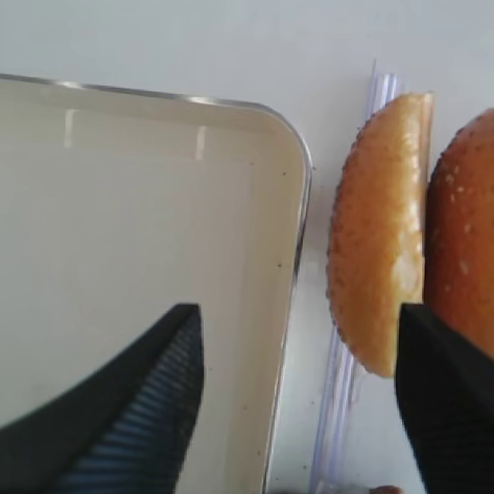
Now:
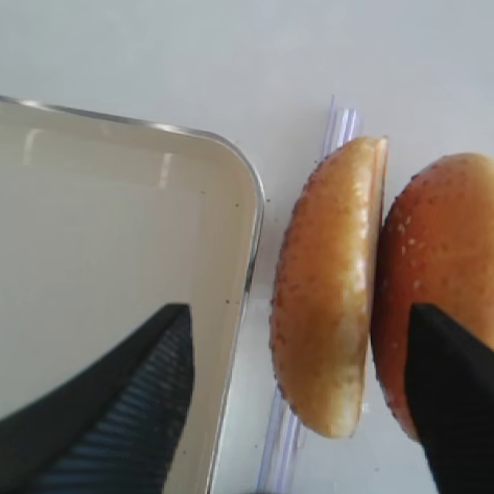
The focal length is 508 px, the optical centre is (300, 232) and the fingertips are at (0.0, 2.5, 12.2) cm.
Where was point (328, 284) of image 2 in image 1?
[384, 227]
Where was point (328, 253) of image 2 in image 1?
[381, 199]
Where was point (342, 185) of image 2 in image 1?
[391, 136]
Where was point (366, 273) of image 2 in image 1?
[419, 215]
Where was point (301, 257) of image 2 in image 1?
[355, 205]
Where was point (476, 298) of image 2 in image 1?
out of view
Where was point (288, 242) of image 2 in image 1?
[342, 194]
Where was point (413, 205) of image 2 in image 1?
[460, 155]
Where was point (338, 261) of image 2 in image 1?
[392, 205]
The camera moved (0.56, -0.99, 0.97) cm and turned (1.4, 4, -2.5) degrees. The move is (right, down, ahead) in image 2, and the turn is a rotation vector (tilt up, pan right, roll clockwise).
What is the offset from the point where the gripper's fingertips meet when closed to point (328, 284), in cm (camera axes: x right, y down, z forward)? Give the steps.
Match in image 1: (384, 227)
Lens distortion: small
Corrected for the turn = (384, 227) rotated by (-1.4, -4, 2.5) degrees = (348, 242)
Shift in y = 242 − 284 = -42 px
Pixels from centre = 242 − 232 = 10 px
Depth = (focal length × move down − pixels from centre × move ahead) / shift = (508 × (-0.99) − 10 × 0.97) / (-42) = (-502.92 − 9.7) / (-42) = -512.62 / (-42) = 12.2 cm
Right of the camera = (x − centre x) × depth / focal length = (328 − 300) × 12.2 / 508 = 0.7 cm
Down from the camera = (y − centre y) × depth / focal length = (284 − 232) × 12.2 / 508 = 1.2 cm
Offset = (right, down, depth) − fingertips = (0.7, 1.2, 12.2) − (0.0, 2.5, 12.2) = (0.7, -1.3, 0.0) cm
Would closing now pinch that exact spot? maybe
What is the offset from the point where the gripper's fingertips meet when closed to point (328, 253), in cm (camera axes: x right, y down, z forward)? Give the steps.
Match in image 1: (381, 199)
Lens distortion: small
Corrected for the turn = (381, 199) rotated by (-1.4, -4, 2.5) degrees = (346, 214)
Shift in y = 214 − 253 = -39 px
Pixels from centre = 214 − 232 = -18 px
Depth = (focal length × move down − pixels from centre × move ahead) / shift = (508 × (-0.99) − (-18) × 0.97) / (-39) = (-502.92 − (-17.46)) / (-39) = -485.46 / (-39) = 12.4 cm
Right of the camera = (x − centre x) × depth / focal length = (328 − 300) × 12.4 / 508 = 0.7 cm
Down from the camera = (y − centre y) × depth / focal length = (253 − 232) × 12.4 / 508 = 0.5 cm
Offset = (right, down, depth) − fingertips = (0.7, 0.5, 12.4) − (0.0, 2.5, 12.2) = (0.7, -2.0, 0.2) cm
Would closing now pinch that exact spot? maybe
